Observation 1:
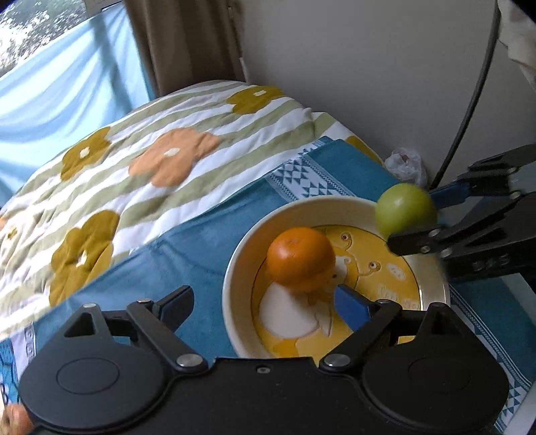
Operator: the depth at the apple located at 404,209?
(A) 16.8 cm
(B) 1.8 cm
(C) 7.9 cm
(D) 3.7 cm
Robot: A
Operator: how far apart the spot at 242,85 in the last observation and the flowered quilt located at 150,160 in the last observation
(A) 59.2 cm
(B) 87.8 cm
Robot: A
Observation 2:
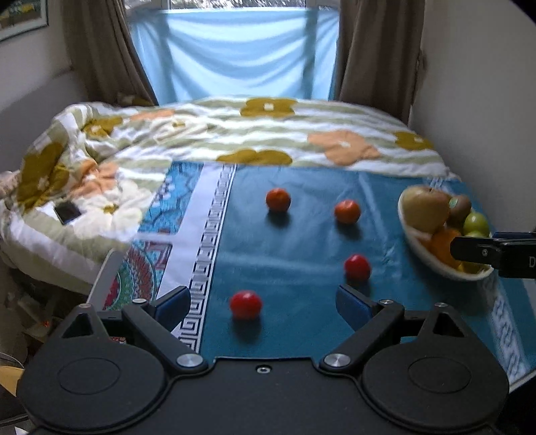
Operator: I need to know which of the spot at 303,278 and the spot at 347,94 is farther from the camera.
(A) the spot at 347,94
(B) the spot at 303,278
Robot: A
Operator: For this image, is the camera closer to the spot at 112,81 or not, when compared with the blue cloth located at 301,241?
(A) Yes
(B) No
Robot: B
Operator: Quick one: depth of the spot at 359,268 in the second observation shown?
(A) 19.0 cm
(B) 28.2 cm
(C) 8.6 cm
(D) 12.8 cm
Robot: B
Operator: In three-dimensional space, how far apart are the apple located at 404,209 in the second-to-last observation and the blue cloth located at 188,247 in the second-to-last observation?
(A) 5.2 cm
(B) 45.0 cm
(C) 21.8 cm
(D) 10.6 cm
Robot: C
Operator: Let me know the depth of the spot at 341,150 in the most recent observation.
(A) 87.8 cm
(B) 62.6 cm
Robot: A
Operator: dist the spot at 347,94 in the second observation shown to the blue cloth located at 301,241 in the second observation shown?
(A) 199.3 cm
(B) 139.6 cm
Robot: B
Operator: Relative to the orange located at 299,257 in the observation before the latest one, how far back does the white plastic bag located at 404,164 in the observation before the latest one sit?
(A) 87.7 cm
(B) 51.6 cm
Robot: B
